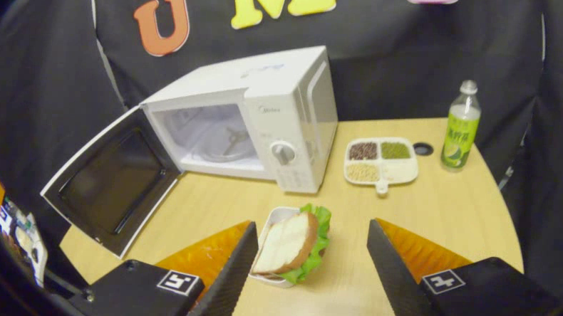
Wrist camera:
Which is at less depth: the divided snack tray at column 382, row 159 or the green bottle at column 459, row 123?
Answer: The green bottle.
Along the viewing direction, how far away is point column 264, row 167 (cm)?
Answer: 48.4 cm.
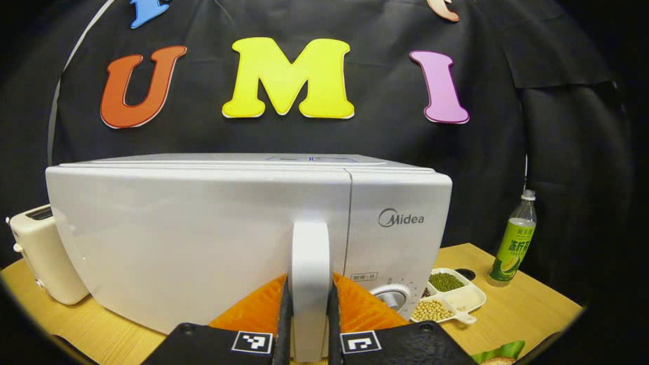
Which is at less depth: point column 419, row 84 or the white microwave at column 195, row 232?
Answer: The white microwave at column 195, row 232.
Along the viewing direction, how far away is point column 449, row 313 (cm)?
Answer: 24.0 cm.
